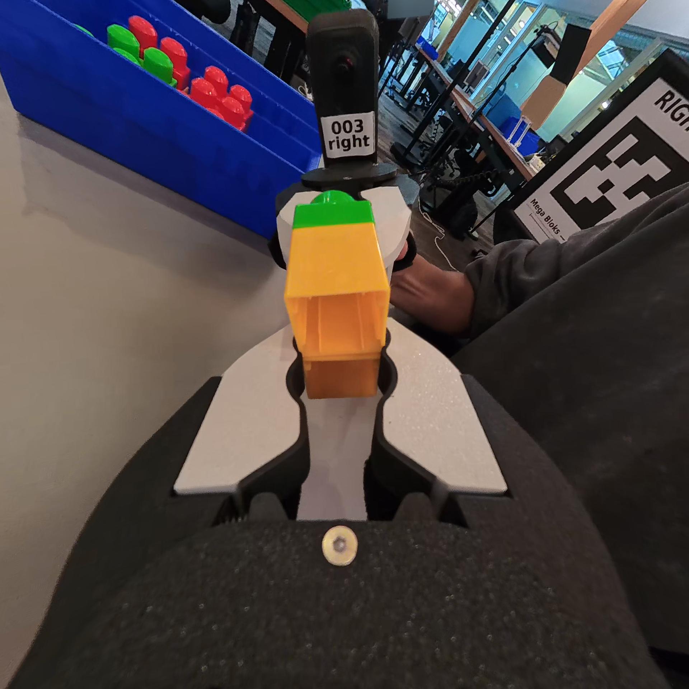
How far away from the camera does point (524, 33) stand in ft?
14.802

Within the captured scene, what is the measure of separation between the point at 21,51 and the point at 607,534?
2.061 feet

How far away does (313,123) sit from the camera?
429 millimetres

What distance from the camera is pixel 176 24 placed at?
1.168 ft

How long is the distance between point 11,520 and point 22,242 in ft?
0.647

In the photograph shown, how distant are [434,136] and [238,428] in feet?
16.208

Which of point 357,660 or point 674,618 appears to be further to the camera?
point 674,618

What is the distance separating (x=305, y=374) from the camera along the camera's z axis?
0.381 feet

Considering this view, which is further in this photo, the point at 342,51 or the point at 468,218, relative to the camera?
the point at 468,218

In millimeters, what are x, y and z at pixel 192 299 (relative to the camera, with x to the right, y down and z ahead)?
(-143, -42, 272)

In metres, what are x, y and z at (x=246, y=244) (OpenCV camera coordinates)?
(-0.118, -0.120, 0.348)

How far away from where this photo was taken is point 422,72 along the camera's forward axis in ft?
15.283

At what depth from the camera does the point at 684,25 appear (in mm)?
3066

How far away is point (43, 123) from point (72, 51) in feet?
0.295

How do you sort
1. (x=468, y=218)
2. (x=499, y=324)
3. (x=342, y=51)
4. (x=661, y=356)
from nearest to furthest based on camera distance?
(x=342, y=51) → (x=661, y=356) → (x=499, y=324) → (x=468, y=218)

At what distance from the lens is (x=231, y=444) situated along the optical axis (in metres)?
0.071

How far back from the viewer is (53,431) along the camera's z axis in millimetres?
176
